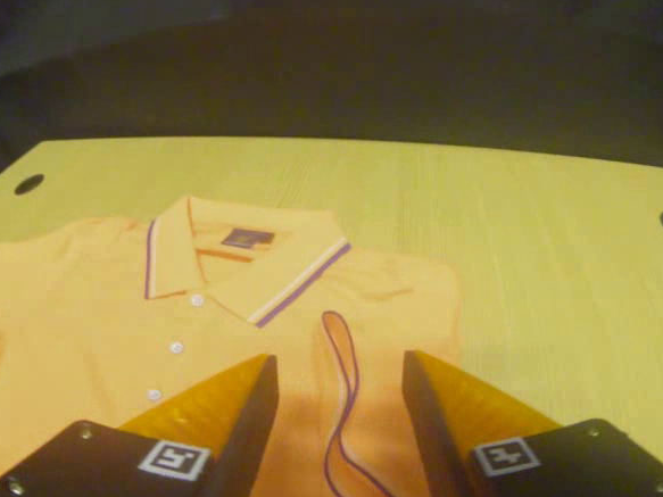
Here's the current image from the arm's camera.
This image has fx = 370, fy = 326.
Give me the range from the camera to the shirt at pixel (122, 336). Give it in mm. Number only. -> 220
If you stretched a string from the shirt at pixel (122, 336) straight to the surface at (248, 319), how long would it be, in mm? Number only. -> 96
Is the separation between the surface at (608, 403) and the camera under 100 mm? Write 1 for yes and 0 for no. -> 0
State how much farther from the camera the surface at (432, 36) is than the surface at (552, 437). Give it in mm. Number only. -> 211
How far is it from the surface at (432, 36) over to the surface at (628, 361), in mm? Number only. -> 359
Estimate the camera's range to the surface at (628, 361). Give it in mm. Number only. -> 179
Along the optical axis, what's the offset from the surface at (351, 333) to the surface at (505, 176), in mm? Number only. -> 115
